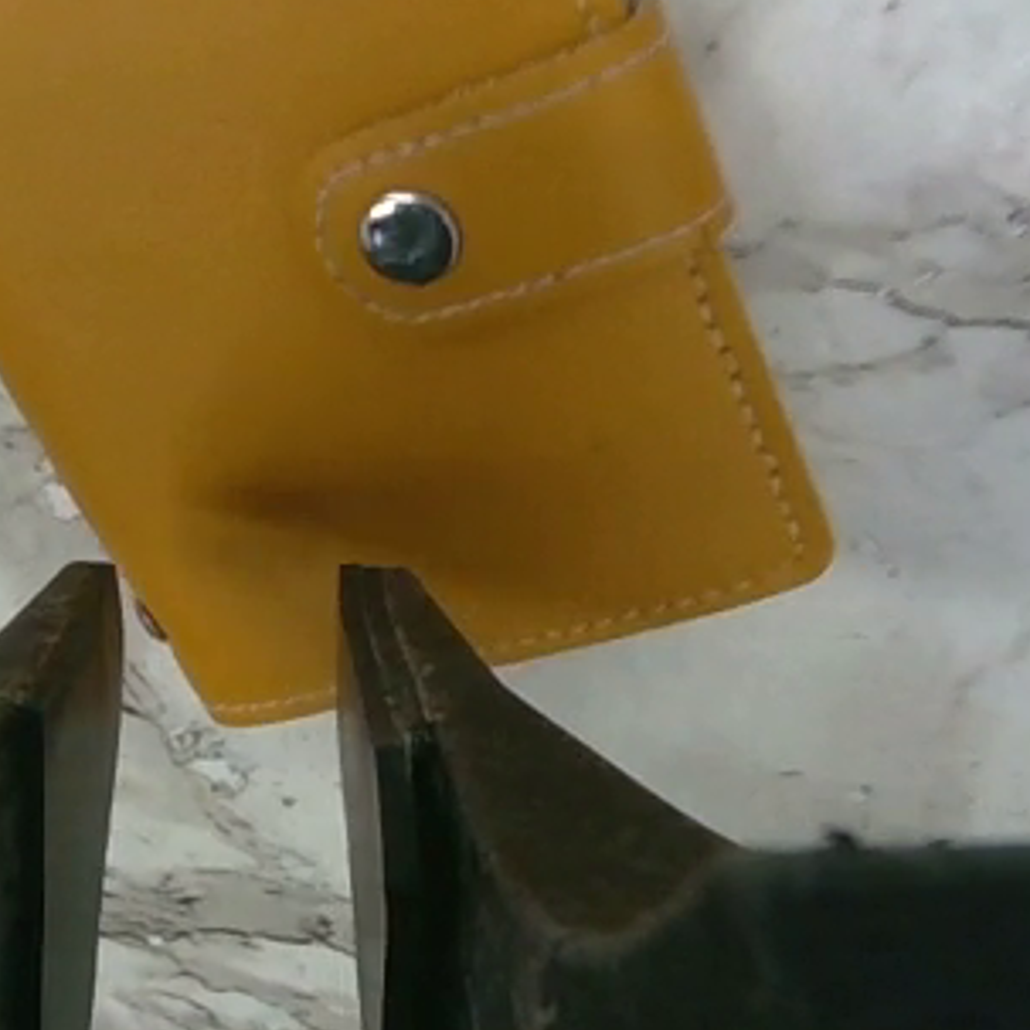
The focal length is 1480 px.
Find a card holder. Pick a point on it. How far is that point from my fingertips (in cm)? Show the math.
Where the fingertips would meet: at (232, 593), depth ≈ 14.9 cm
Card holder: at (243, 59), depth ≈ 13.7 cm
Ahead = object depth - fingertip depth = 13.7 - 14.9 = -1.2 cm
Right of the fingertips ≈ 0.2 cm
Down from the fingertips ≈ -5.1 cm
Straight-line distance = sqrt(ahead^2 + right^2 + down^2) = sqrt((-1.2)^2 + 0.2^2 + (-5.1)^2) = 5.2 cm
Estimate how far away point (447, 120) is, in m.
0.134
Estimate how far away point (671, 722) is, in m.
0.180
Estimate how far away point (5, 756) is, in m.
0.094
